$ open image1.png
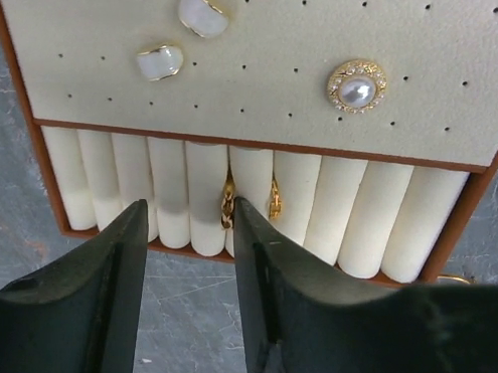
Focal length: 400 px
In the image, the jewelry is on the right.
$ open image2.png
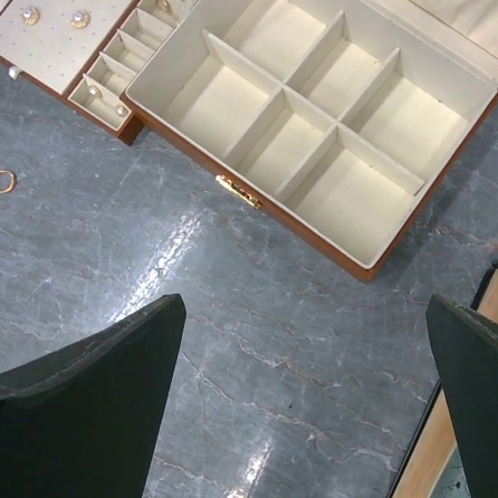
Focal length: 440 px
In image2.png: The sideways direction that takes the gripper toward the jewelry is left.
